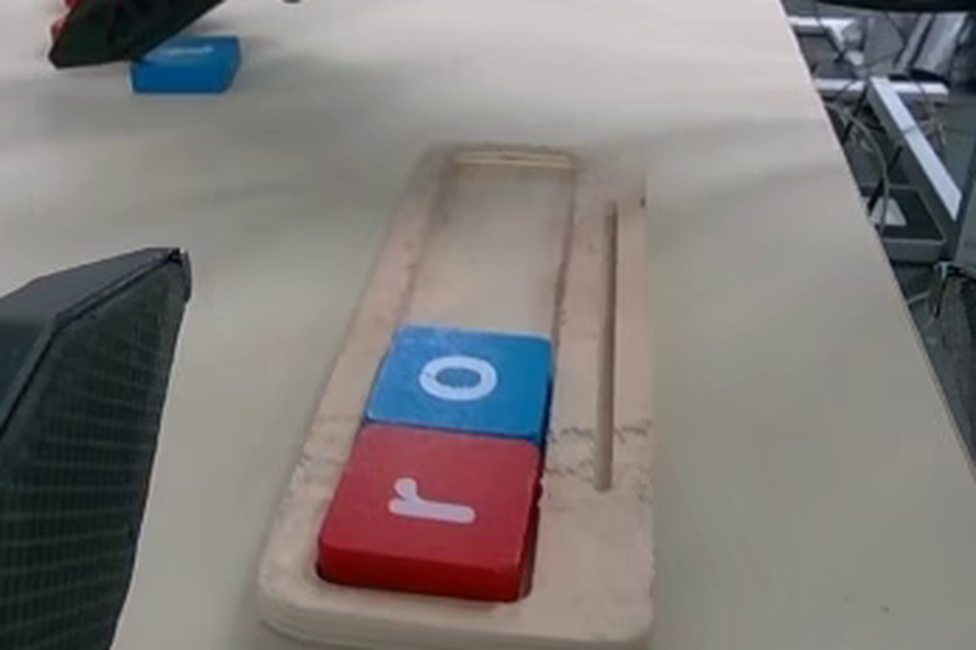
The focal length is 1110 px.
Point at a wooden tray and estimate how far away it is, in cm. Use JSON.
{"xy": [513, 240], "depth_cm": 26.9}
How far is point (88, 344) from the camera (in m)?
0.08
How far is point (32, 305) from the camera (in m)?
0.08
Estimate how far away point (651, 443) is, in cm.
19.5
